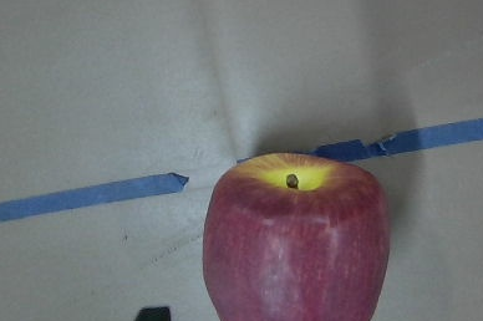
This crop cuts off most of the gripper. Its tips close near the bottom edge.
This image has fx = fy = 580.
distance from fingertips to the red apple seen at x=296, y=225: 4.7 cm
